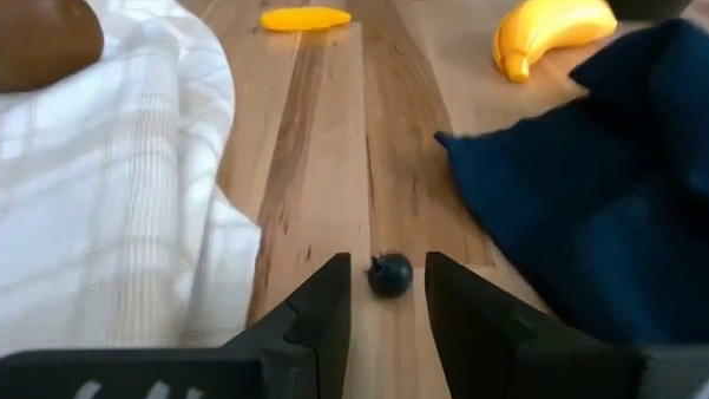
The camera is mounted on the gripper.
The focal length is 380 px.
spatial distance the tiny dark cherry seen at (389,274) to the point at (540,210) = 7 centimeters
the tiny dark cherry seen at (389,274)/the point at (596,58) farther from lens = The point at (596,58)
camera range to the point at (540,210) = 15 centimeters
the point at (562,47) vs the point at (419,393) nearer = The point at (419,393)
